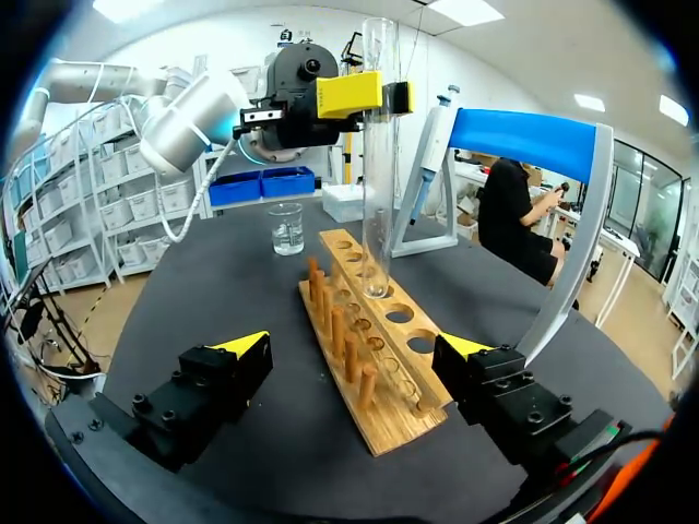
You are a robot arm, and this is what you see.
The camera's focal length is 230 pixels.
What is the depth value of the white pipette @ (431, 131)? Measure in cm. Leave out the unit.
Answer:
28.4
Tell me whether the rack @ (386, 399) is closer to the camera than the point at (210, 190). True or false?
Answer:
True
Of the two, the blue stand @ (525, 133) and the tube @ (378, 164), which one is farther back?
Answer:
blue stand
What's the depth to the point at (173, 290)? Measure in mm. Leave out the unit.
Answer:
296
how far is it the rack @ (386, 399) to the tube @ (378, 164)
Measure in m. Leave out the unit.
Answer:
0.181
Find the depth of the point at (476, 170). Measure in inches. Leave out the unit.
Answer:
73.6
